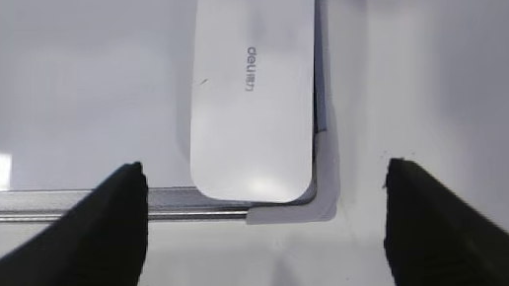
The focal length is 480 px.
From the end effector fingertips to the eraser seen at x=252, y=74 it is 0.121 m.
